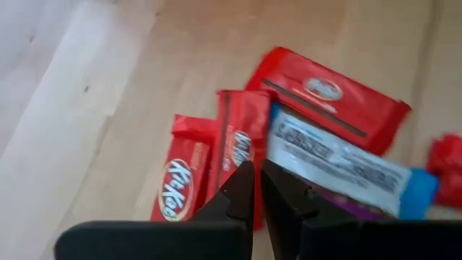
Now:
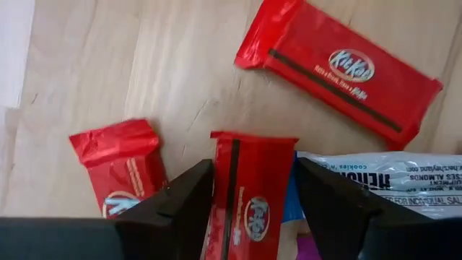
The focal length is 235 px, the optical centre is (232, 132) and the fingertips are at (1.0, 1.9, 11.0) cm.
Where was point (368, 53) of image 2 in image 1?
[337, 80]
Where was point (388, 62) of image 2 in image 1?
[353, 87]
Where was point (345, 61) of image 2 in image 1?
[318, 86]
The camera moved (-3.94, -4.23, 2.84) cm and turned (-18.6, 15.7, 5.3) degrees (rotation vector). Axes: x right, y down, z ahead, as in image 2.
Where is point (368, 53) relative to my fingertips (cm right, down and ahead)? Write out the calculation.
Match in image 1: (337, 80)
Lens distortion: small
With the camera's turn undone = (337, 80) rotated by (18.6, -15.7, -5.3) degrees = (266, -9)
Disparity in x = 266 - 368 = -102 px
Pixels from centre = 266 - 232 = 34 px
Depth = (focal length * move right - pixels from centre * move ahead) / disparity = (235 * (-3.94) - 34 * 2.84) / (-102) = (-925.9 - 96.56) / (-102) = -1022.46 / (-102) = 10.0 cm
Right of the camera = (x - centre x) * depth / focal length = (368 - 232) * 10.0 / 235 = 5.8 cm
Down from the camera = (y - centre y) * depth / focal length = (53 - 132) * 10.0 / 235 = -3.4 cm
From the fingertips = (right, down, depth) - fingertips = (5.8, -3.4, 10.0) - (1.0, 1.9, 11.0) = (4.8, -5.3, -1.0) cm
Between the fingers? no
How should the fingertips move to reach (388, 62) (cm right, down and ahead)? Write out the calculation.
Match in image 1: (353, 87)
Lens distortion: small
With the camera's turn undone = (353, 87) rotated by (18.6, -15.7, -5.3) degrees = (281, -1)
Disparity in x = 281 - 388 = -107 px
Pixels from centre = 281 - 232 = 49 px
Depth = (focal length * move right - pixels from centre * move ahead) / disparity = (235 * (-3.94) - 49 * 2.84) / (-107) = (-925.9 - 139.16) / (-107) = -1065.06 / (-107) = 10.0 cm
Right of the camera = (x - centre x) * depth / focal length = (388 - 232) * 10.0 / 235 = 6.6 cm
Down from the camera = (y - centre y) * depth / focal length = (62 - 132) * 10.0 / 235 = -3.0 cm
From the fingertips = (right, down, depth) - fingertips = (6.6, -3.0, 10.0) - (1.0, 1.9, 11.0) = (5.6, -4.9, -1.0) cm
Between the fingers? no
